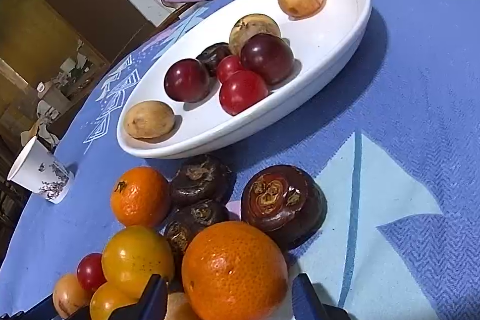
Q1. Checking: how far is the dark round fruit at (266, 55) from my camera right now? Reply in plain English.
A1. Its depth is about 18.6 cm.

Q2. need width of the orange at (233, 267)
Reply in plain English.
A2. Just about 4.3 cm.

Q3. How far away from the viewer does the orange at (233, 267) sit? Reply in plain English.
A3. Around 11.1 cm.

